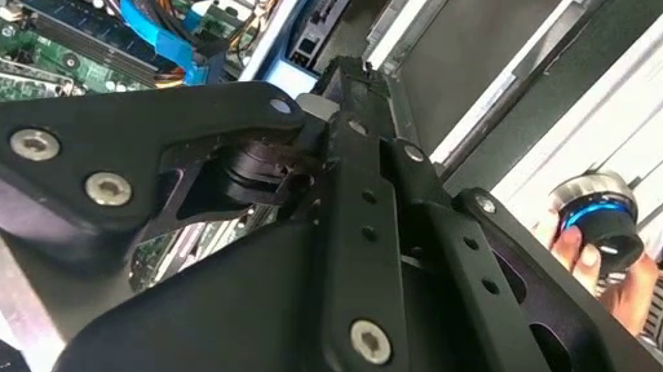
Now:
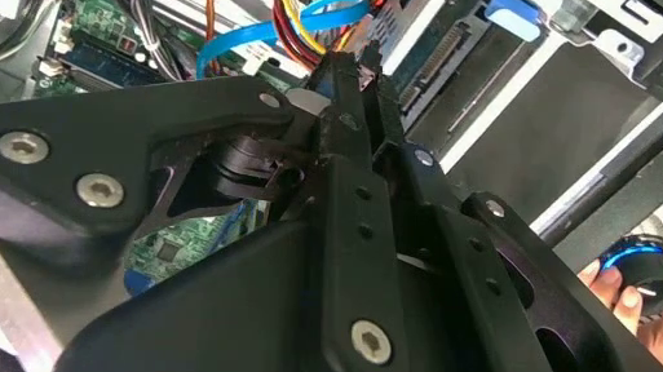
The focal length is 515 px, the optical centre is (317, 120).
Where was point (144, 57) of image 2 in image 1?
[101, 2]
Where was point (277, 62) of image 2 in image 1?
[234, 12]
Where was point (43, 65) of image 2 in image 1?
[2, 10]
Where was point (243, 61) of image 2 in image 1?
[191, 1]
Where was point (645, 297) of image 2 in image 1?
[605, 255]
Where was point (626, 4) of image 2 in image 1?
out of view
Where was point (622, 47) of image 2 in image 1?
out of view
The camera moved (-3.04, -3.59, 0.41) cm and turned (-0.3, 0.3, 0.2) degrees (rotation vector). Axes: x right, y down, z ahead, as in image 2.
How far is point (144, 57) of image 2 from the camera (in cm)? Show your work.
Match in image 1: (101, 2)
Lens distortion: small
Corrected for the turn = (101, 2) rotated by (0.3, -0.3, -0.2) degrees = (97, 0)
Parallax in y = 0 - 57 = -57 px
Pixels from centre = 0 - 120 = -120 px
Depth = (focal length × move down - pixels from centre × move ahead) / parallax = (515 × (-3.59) - (-120) × 0.41) / (-57) = (-1848.85 - (-49.2)) / (-57) = -1799.65 / (-57) = 31.6 cm
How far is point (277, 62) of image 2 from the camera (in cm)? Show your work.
Match in image 1: (234, 12)
Lens distortion: small
Corrected for the turn = (234, 12) rotated by (0.3, -0.3, -0.2) degrees = (231, 9)
Parallax in y = 9 - 62 = -53 px
Pixels from centre = 9 - 120 = -111 px
Depth = (focal length × move down - pixels from centre × move ahead) / parallax = (515 × (-3.59) - (-111) × 0.41) / (-53) = (-1848.85 - (-45.51)) / (-53) = -1803.34 / (-53) = 34.0 cm
